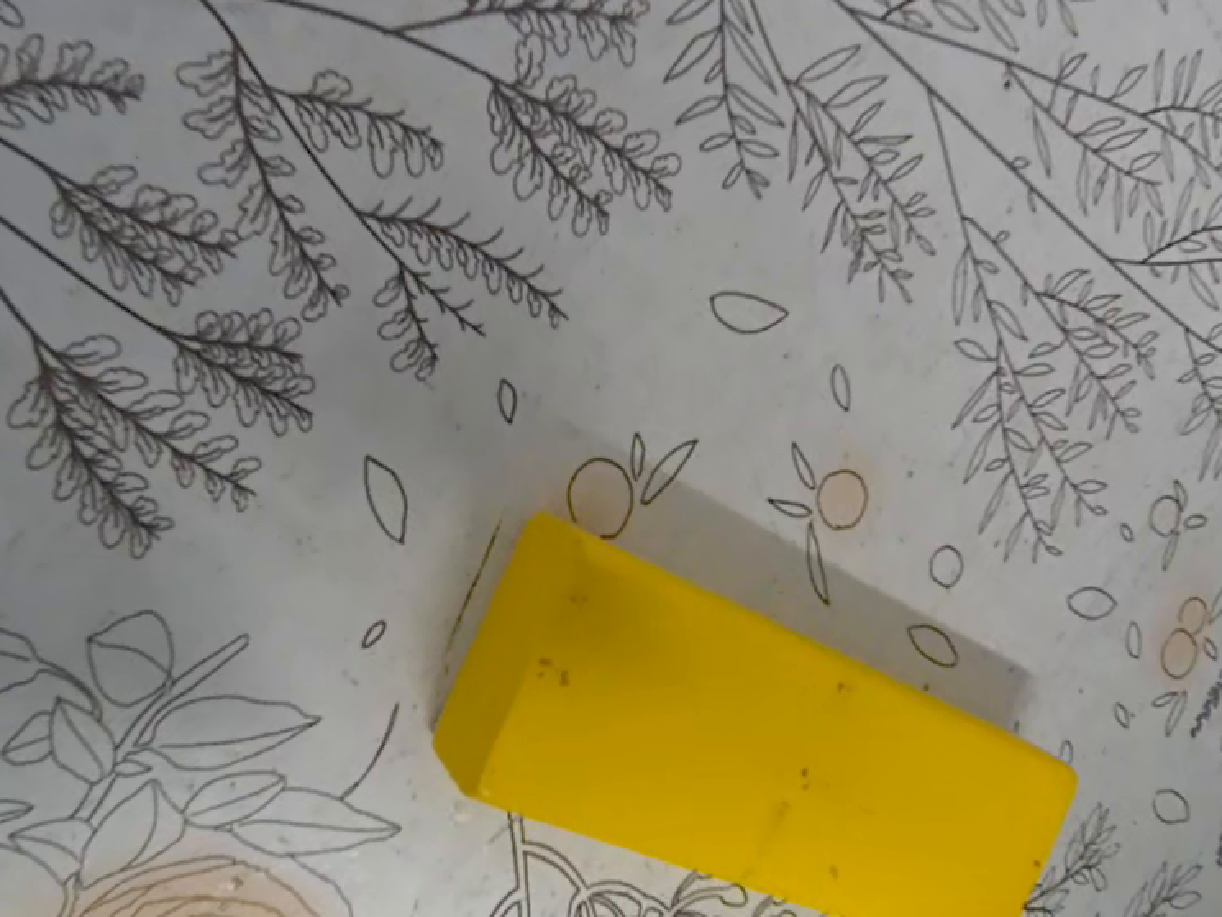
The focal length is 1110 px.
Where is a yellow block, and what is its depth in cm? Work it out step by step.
Position in the image: (650, 720)
Edge pixels: (705, 872), (809, 642)
Apparent size = √((809 − 705)² + (872 − 642)²) = 252 px
Physical size ≈ 2.9 cm
Depth = focal length × physical size / apparent size = 1110 × 2.9 / 252 = 12.8 cm
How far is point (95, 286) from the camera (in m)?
0.108
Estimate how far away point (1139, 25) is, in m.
0.156
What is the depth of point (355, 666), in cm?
12.6
